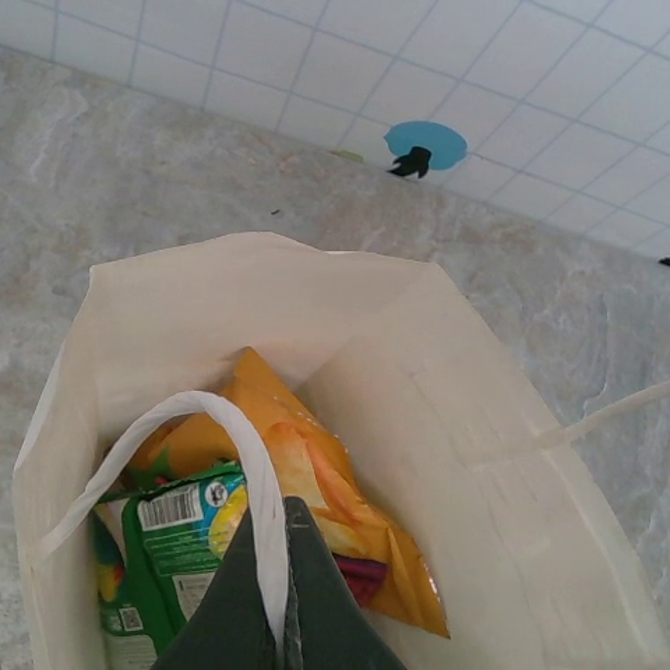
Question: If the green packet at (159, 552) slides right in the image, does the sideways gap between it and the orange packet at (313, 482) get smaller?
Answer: Yes

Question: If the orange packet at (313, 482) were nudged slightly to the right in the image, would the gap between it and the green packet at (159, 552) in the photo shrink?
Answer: No

